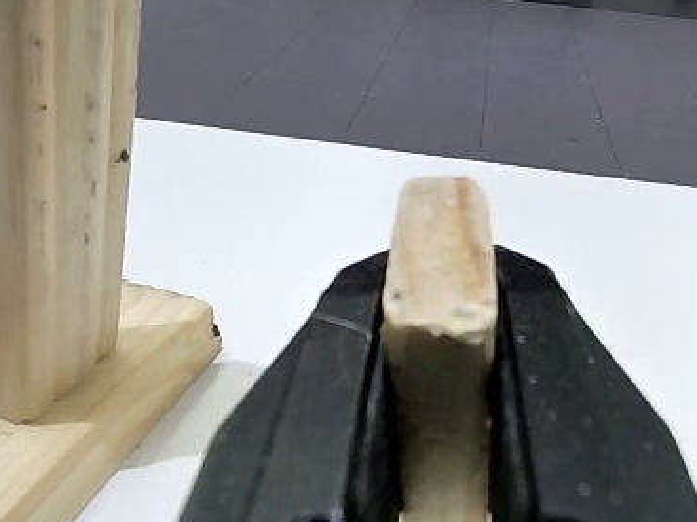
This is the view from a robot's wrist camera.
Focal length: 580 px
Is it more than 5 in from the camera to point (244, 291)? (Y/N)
Y
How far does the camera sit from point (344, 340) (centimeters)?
6.8 cm
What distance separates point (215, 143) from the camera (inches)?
14.8 in
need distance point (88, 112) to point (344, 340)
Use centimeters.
11.0 cm
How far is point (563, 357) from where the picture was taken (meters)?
0.062 m
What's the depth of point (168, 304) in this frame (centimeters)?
21.7 cm
